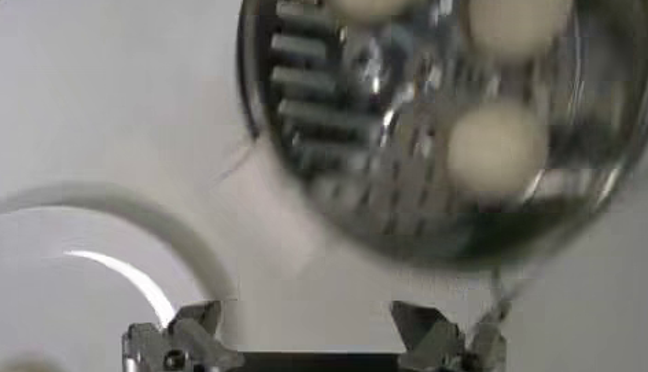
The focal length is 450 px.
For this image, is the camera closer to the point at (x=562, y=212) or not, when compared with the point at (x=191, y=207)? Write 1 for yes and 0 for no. 1
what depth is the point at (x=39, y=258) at Approx. 423 mm
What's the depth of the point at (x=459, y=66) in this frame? Approx. 364 mm
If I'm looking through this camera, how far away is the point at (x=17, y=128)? Approx. 419 mm
